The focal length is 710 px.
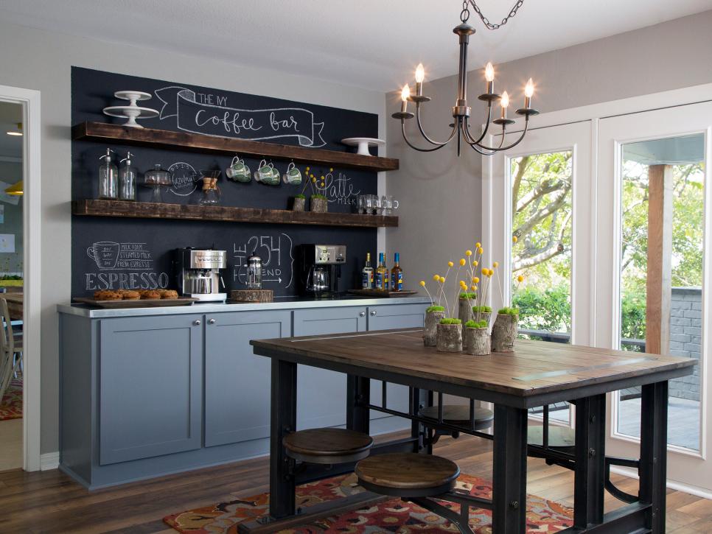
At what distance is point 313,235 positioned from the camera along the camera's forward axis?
5.31 metres

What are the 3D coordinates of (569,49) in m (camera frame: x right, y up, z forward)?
(1.32, 1.35, 4.38)

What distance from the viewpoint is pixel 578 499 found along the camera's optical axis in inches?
98.7

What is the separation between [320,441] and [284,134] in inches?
108

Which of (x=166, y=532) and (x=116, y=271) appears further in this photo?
(x=116, y=271)

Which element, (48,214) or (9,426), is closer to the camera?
(48,214)

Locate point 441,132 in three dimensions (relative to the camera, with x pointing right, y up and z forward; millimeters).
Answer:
(628, 982, 5172)

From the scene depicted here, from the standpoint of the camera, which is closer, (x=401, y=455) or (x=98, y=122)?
(x=401, y=455)

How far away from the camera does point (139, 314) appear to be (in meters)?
3.86

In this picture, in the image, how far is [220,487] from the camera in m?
3.80

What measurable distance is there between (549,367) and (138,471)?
2.50m

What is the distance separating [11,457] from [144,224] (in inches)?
64.1

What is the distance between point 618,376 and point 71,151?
10.9 ft

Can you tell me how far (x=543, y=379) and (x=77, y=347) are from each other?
272 centimetres

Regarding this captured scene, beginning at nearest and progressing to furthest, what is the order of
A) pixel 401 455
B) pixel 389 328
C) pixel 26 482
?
1. pixel 401 455
2. pixel 26 482
3. pixel 389 328

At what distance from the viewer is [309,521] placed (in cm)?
315

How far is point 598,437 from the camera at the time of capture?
2543 mm

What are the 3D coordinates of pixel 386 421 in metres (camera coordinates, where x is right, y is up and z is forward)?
(0.22, -1.10, 5.01)

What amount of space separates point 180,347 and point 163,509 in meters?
0.92

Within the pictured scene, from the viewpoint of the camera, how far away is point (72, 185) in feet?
13.8

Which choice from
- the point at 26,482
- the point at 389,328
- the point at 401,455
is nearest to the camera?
the point at 401,455

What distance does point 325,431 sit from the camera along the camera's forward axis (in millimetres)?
3127

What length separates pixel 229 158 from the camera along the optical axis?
486 centimetres
